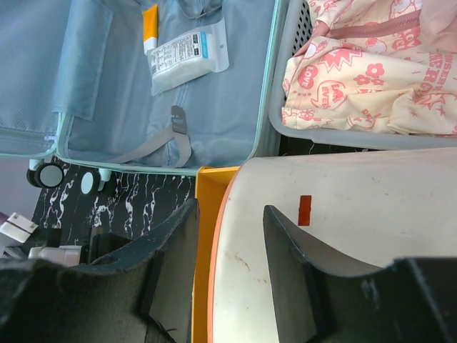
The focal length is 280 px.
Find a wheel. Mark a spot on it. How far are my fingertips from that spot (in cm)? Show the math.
Where the fingertips would meet: at (228, 211), depth ~ 14.9 cm
Wheel: at (48, 178), depth ~ 57.9 cm
Ahead = object depth - fingertip depth = 57.9 - 14.9 = 43.0 cm
Right of the fingertips ~ -38.1 cm
Down from the fingertips ~ -1.2 cm
Distance = sqrt(ahead**2 + right**2 + down**2) = sqrt(43.0**2 + (-38.1)**2 + (-1.2)**2) = 57.5 cm
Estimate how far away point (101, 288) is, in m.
0.045
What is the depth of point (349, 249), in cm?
15.7
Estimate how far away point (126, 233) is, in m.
0.559
